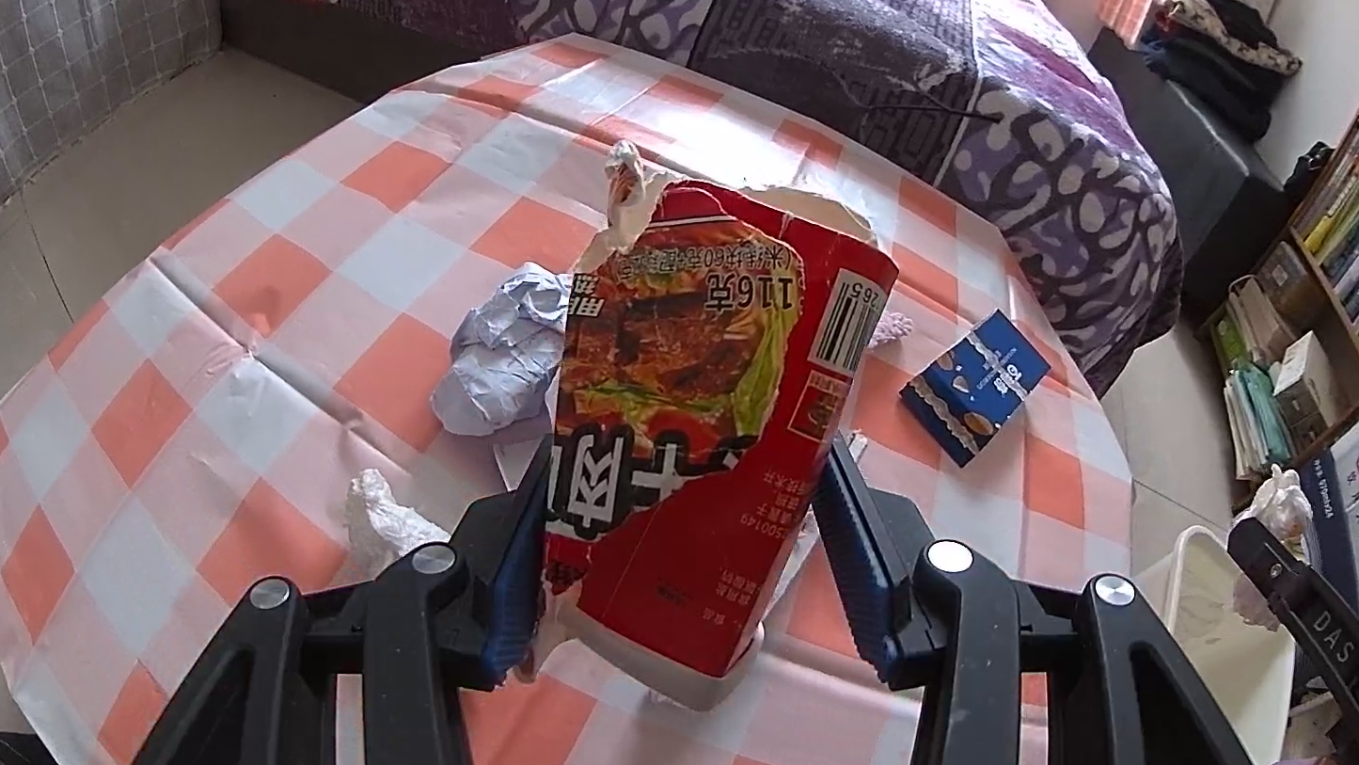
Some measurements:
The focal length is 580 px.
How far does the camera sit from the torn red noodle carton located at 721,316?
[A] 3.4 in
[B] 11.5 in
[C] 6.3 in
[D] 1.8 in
[A]

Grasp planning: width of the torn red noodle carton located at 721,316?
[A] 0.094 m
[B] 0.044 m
[B]

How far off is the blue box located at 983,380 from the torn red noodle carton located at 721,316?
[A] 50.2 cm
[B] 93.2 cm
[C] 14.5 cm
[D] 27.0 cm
[D]

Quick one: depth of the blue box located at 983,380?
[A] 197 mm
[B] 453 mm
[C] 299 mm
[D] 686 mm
[C]

